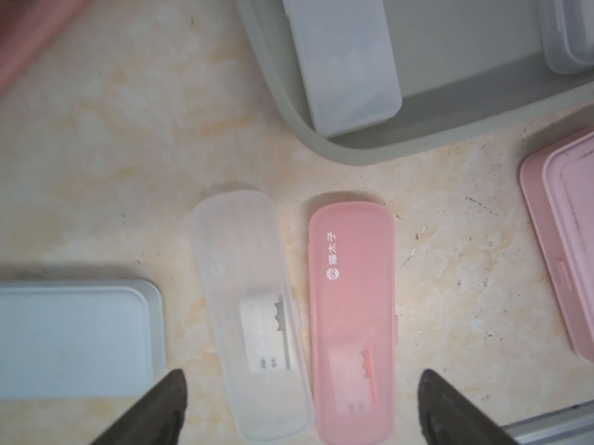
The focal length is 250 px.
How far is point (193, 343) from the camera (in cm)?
23.5
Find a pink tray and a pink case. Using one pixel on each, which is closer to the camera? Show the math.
Pink tray: at (29, 22), depth ≈ 19.3 cm
Pink case: at (351, 232), depth ≈ 21.9 cm
Comparison: 19.3 < 21.9
Closer to the camera: pink tray
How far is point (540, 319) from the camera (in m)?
0.242
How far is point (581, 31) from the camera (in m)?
0.190
